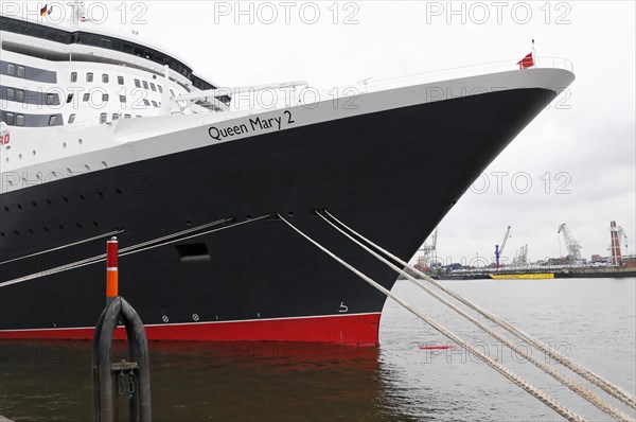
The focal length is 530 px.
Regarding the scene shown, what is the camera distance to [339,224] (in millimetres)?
11492

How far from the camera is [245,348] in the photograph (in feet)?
40.4

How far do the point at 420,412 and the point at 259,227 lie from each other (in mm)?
5197

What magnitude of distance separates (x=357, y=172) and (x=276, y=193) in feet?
5.95

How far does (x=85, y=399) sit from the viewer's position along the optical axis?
9.25m

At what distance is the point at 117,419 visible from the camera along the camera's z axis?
16.6 feet

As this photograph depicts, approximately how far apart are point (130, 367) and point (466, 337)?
52.6 feet

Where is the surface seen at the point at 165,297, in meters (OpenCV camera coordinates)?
(-3.68, 2.09, 12.84)

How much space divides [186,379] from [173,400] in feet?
4.64

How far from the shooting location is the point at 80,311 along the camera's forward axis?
14000 millimetres

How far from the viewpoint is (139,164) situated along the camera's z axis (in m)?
11.7

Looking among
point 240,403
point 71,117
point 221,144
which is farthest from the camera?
point 71,117

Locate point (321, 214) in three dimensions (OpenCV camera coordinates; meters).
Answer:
(0.08, 0.08, 11.48)

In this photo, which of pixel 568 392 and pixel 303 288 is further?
pixel 303 288

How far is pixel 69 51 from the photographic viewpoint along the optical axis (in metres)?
17.0

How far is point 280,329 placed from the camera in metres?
12.3

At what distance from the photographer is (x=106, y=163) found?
39.1 ft

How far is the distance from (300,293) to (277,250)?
1.14m

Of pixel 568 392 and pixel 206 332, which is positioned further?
pixel 206 332

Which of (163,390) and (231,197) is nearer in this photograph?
(163,390)

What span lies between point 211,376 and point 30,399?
3.20 metres

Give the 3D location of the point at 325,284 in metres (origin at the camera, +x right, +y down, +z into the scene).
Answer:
(0.18, 1.66, 11.98)

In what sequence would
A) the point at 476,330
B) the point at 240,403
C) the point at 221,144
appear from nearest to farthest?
the point at 240,403 → the point at 221,144 → the point at 476,330
